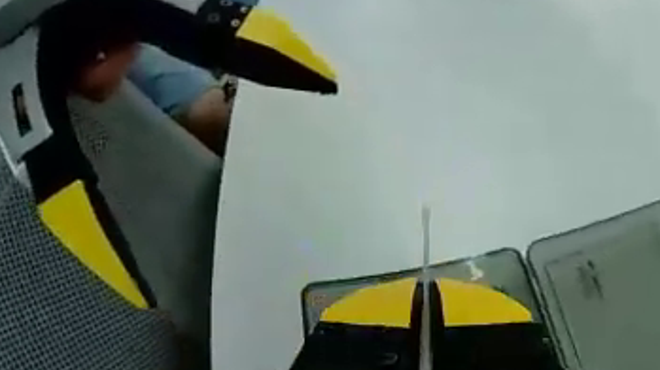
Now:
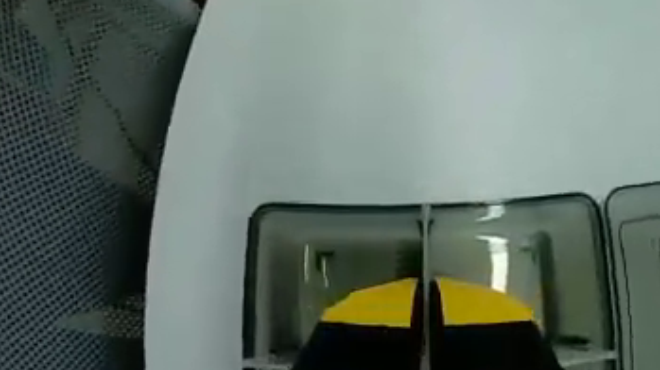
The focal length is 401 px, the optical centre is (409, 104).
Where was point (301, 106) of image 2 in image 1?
[311, 222]
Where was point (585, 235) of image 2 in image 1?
[518, 277]
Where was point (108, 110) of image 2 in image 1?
[156, 232]
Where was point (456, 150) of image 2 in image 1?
[427, 238]
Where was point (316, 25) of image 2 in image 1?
[313, 162]
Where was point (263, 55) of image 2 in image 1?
[276, 187]
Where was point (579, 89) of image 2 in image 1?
[513, 182]
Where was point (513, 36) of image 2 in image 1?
[459, 152]
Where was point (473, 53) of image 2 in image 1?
[431, 169]
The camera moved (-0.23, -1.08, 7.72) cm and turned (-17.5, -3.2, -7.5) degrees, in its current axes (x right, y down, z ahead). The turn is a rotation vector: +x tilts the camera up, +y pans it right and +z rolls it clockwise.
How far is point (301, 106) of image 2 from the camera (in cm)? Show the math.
Match in image 1: (311, 222)
Lens distortion: too large to triangulate
Estimated depth ≈ 19.7 cm
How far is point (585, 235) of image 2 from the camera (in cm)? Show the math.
Match in image 1: (518, 277)
Lens distortion: too large to triangulate
Estimated depth ≈ 12.5 cm
